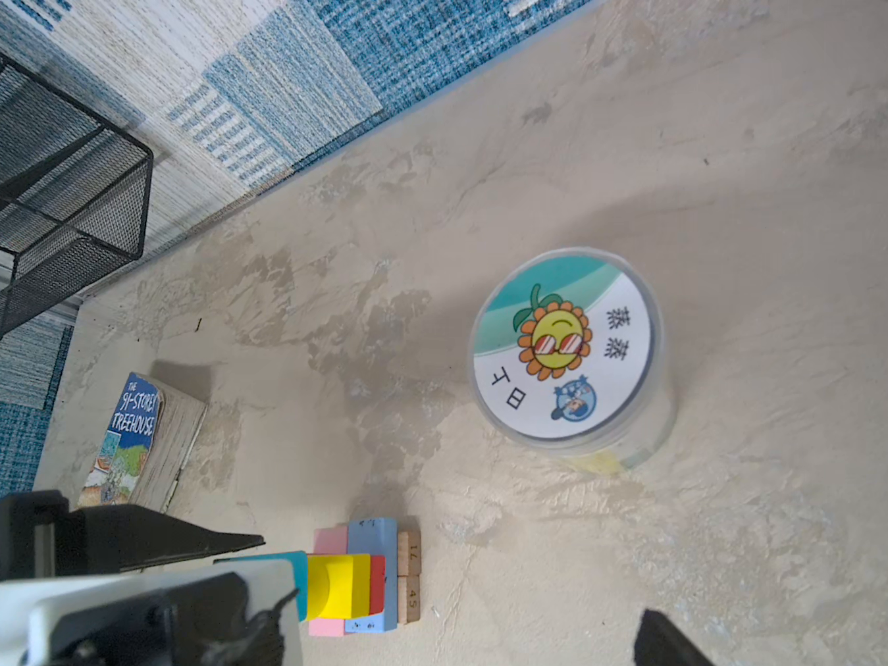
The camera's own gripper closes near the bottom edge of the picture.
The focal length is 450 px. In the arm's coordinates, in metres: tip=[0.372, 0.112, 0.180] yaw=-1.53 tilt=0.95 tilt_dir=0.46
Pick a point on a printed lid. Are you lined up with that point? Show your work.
Printed lid: at (566, 348)
Where the gripper would land if lowered straight down: (614, 599)
Gap right in the image ~ 0.012 m (as if seen from straight overhead; perspective puts the point's pixel left of the landing spot)
Gap up in the image ~ 0.093 m
Image right, in the arm's axes = (cos(yaw), sin(yaw)) = (cos(-1.53), sin(-1.53)) = (0.041, -0.999)
Image up, in the arm's axes = (-sin(yaw), cos(yaw)) = (0.999, 0.041)
Move = gap right * image right + gap up * image up = 0.012 * (0.041, -0.999) + 0.093 * (0.999, 0.041) = (0.093, -0.008) m
New position = tip + move = (0.372, 0.112) + (0.093, -0.008) = (0.465, 0.104) m
Length of the move = sqrt(0.093**2 + (-0.008)**2) = 0.093 m
Lined up (within 0.02 m)? 0.093 >= 0.02, so no
